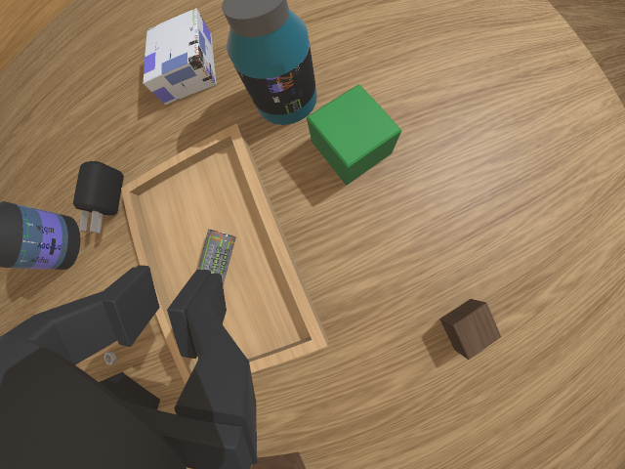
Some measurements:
The real-world distance between the box seen at (179, 58) and the point at (591, 45) is approximately 1.73 m.
Of the pair the nut seen at (108, 360) and the block seen at (353, 133), the one farther out is the nut.
Measured from the camera, the tray seen at (253, 272) is 0.19 m away.
The block seen at (353, 133) and the bottle seen at (271, 58) sit about 0.06 m from each other.
The camera depth at the bottle seen at (271, 58) is 0.13 m.
The z-distance from the camera to the box seen at (179, 58) is 0.17 m.
The distance from the camera to the point at (576, 244) comes out to 0.17 m.
The plug seen at (97, 192) is at a depth of 0.17 m.
